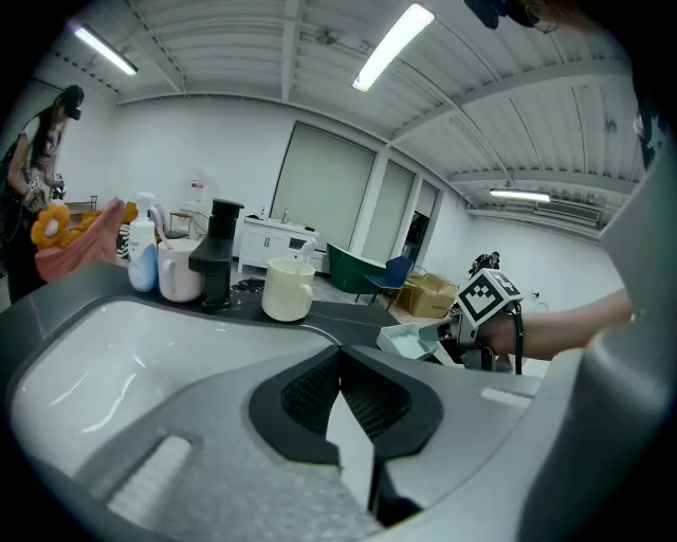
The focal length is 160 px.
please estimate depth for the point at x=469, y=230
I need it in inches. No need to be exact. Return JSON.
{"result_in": 152}

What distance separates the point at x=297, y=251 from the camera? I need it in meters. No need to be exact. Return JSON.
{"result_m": 2.22}

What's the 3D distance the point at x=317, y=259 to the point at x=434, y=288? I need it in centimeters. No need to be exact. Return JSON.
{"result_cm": 206}

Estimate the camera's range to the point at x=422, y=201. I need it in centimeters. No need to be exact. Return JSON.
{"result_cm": 332}

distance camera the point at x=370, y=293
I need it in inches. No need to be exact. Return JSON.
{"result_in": 102}

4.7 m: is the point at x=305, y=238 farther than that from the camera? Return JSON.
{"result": false}

